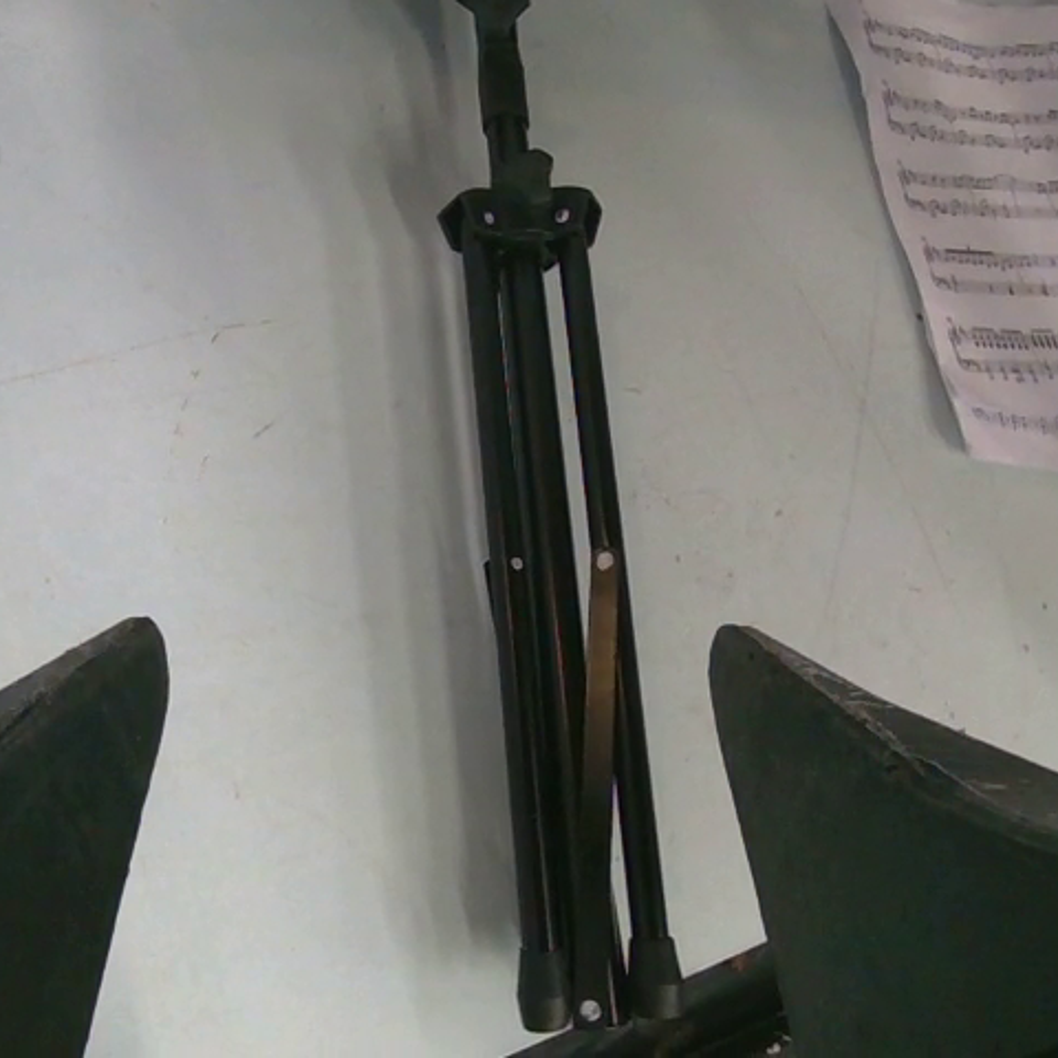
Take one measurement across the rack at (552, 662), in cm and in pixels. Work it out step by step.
True span ≈ 5.2 cm
Edges: (485, 520), (618, 506)
Span in the image = sqrt((618 - 485)^2 + (520 - 506)^2) = 134 px
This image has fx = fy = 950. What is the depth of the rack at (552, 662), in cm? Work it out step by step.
Distance from the camera = focal length * true span / span in the image = 950 * 5.2 / 134 = 36.9 cm
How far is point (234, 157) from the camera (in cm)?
43.9
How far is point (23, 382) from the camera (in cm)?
38.1
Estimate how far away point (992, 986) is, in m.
0.073
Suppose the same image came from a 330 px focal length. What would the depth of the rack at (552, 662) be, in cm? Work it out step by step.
Distance from the camera = focal length * true span / span in the image = 330 * 5.2 / 134 = 12.8 cm
